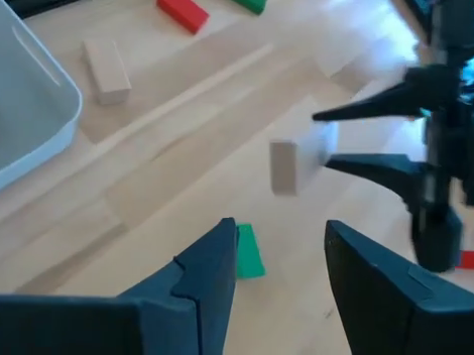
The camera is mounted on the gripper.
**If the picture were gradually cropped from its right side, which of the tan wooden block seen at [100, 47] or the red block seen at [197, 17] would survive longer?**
the tan wooden block

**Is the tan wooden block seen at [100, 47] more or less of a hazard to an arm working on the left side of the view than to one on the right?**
more

